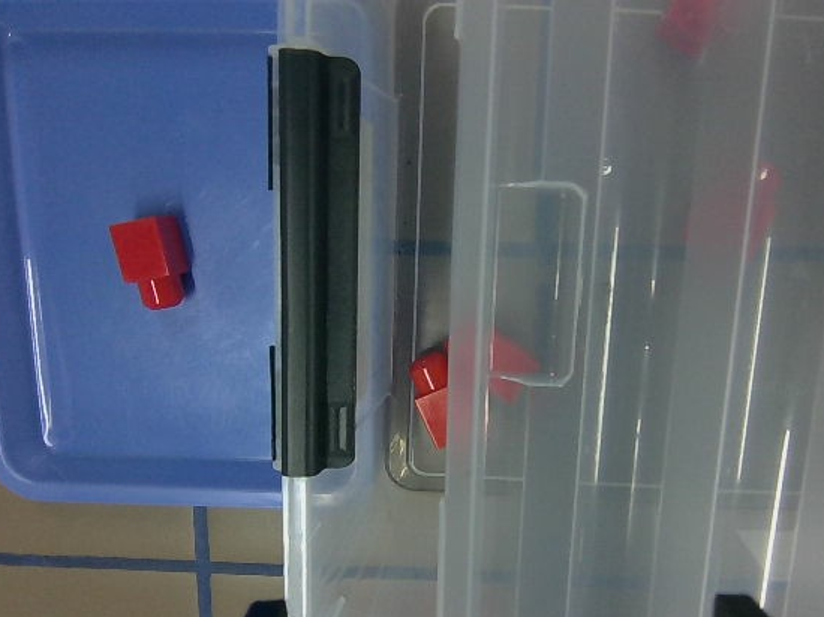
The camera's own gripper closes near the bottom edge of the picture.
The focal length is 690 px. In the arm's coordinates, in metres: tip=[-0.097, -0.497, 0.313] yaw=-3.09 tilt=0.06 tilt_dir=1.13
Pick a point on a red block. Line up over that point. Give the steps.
Red block: pixel (150, 250)
Where the gripper would land: (478, 371)
Error right in the picture ≈ -0.202 m
Error up in the picture ≈ 0.085 m
Picture right, in the arm's axes = (cos(yaw), sin(yaw)) = (cos(-3.09), sin(-3.09)) = (-0.999, -0.052)
Picture up, in the arm's axes = (-sin(yaw), cos(yaw)) = (0.052, -0.999)
Move = error right · picture right + error up · picture up = -0.202 · (-0.999, -0.052) + 0.085 · (0.052, -0.999) = (0.206, -0.074) m
Target = tip + move = (-0.097, -0.497) + (0.206, -0.074) = (0.109, -0.571) m
Length of the move = √(0.206² + (-0.074)²) = 0.219 m
Lined up before the move (within 0.02 m)? 0.219 ≥ 0.02, so no
